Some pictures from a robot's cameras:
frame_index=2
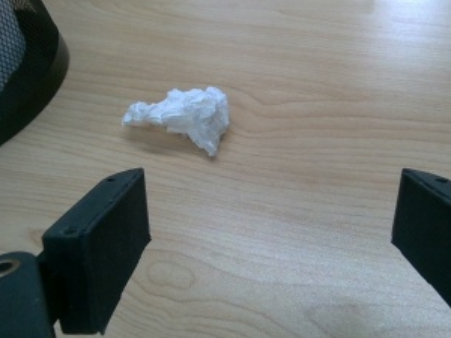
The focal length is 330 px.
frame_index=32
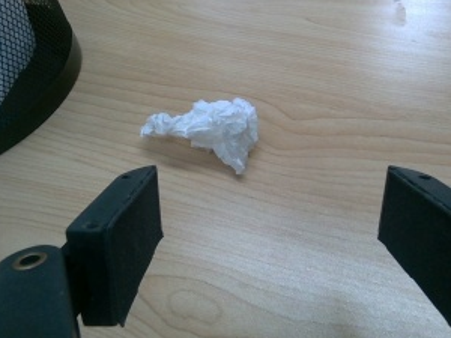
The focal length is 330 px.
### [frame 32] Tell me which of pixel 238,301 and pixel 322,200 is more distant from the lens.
pixel 322,200

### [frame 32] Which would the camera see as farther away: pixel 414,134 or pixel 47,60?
pixel 47,60

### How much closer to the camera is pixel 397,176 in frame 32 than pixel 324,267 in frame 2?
58 mm

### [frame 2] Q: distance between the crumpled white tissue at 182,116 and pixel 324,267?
108 mm

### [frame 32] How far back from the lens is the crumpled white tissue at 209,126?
169 mm

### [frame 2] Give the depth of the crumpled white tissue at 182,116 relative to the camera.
184 mm

